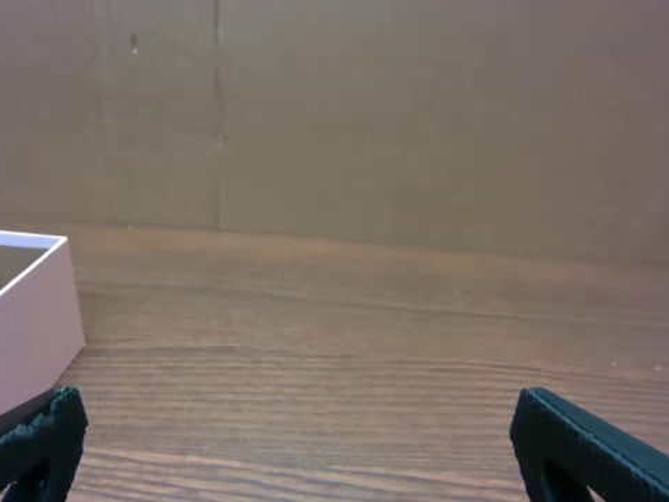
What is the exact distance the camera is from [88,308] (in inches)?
16.66

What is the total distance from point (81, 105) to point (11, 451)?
1.904ft

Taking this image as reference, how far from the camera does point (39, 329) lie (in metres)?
0.302

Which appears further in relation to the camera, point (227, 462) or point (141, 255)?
point (141, 255)

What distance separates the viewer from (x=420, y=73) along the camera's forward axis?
0.550 meters

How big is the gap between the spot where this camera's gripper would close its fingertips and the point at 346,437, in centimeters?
25.3

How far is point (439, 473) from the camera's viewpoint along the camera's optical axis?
0.310 metres

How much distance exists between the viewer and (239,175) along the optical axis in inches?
23.28

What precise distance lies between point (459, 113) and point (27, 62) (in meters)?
0.532

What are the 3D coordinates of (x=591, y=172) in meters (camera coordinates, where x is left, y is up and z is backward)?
(-0.333, 0.103, -0.618)

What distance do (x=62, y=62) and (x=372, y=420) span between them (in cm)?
53.2

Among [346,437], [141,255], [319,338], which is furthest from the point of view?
[141,255]

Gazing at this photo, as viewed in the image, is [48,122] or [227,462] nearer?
[227,462]

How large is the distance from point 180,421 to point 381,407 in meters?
0.152

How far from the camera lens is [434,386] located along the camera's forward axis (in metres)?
0.387

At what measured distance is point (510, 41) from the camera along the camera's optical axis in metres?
0.540

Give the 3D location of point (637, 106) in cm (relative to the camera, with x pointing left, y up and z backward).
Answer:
(-36.8, 17.6, -58.4)

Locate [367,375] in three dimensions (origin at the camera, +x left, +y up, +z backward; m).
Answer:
(-0.027, -0.106, -0.389)

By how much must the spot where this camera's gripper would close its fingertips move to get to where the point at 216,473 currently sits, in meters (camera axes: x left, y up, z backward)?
(0.067, -0.109, -0.190)

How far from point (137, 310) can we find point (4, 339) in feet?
0.557

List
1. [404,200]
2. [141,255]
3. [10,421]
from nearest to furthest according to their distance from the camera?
[10,421], [141,255], [404,200]

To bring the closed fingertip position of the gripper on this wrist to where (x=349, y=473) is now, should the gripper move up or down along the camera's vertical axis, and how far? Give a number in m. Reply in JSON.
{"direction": "down", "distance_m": 0.112}

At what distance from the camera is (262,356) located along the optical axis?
1.294 ft

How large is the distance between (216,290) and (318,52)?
302 millimetres

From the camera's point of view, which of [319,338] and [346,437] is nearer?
[346,437]

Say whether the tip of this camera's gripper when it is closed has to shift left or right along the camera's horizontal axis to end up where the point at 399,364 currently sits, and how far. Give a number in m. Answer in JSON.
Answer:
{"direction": "right", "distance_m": 0.066}

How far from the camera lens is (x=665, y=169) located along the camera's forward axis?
0.622 meters
